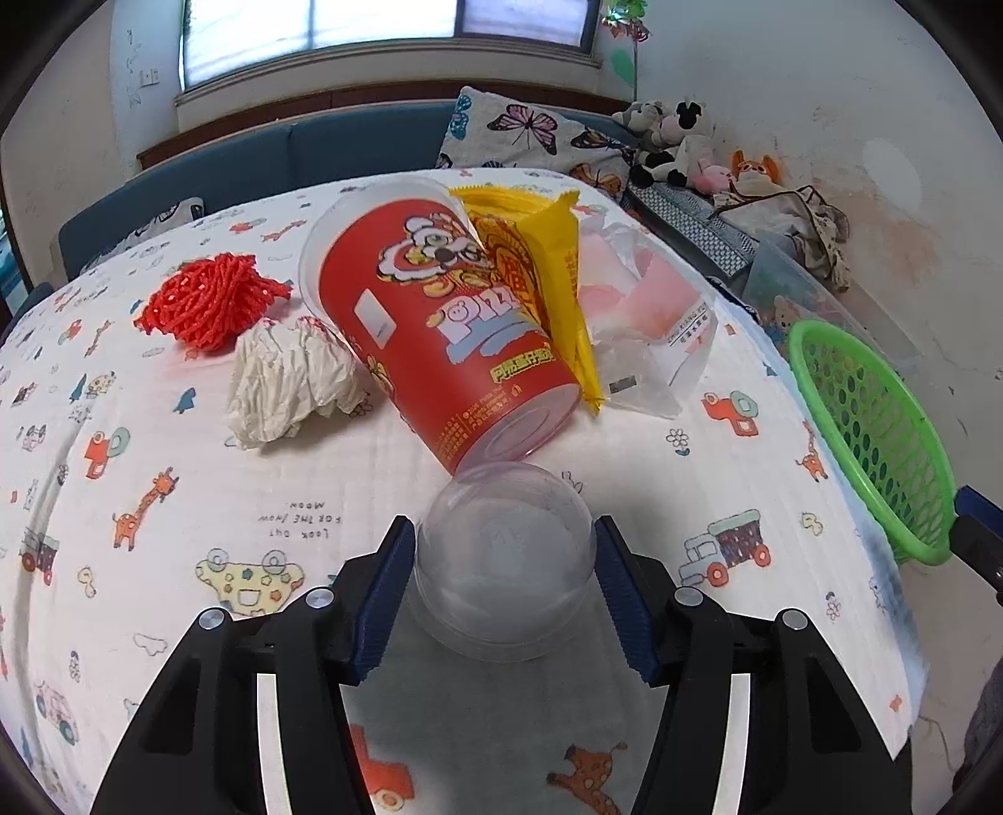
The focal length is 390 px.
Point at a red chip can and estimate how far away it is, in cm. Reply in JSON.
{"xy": [395, 267], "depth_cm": 12.4}
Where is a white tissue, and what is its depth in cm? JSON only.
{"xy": [290, 372], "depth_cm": 12.4}
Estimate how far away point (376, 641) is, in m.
0.07
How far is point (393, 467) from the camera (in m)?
0.15
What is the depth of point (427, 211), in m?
0.14
